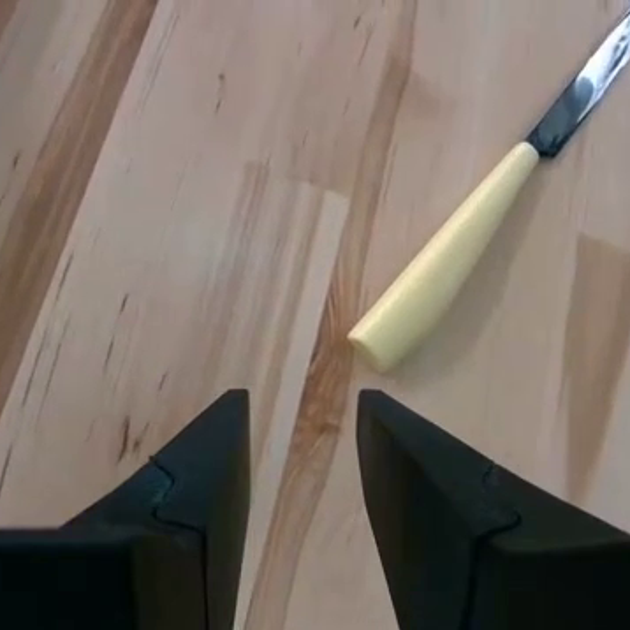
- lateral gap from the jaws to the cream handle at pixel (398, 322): Right by 35 millimetres.
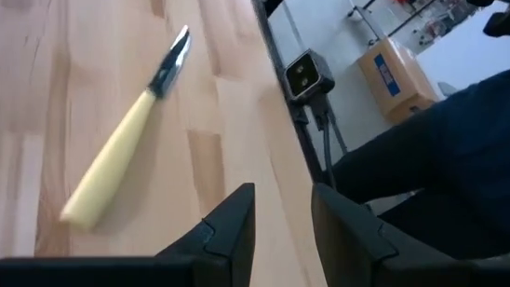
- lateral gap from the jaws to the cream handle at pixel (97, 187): Left by 101 millimetres.
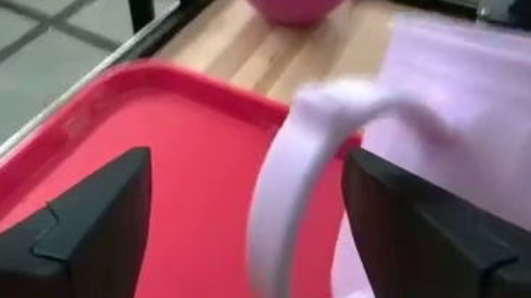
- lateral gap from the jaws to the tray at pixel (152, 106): Left by 71 millimetres.
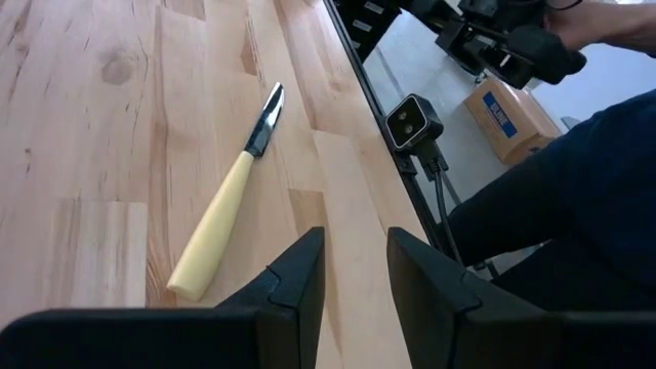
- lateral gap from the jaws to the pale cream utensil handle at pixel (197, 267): Left by 80 millimetres.
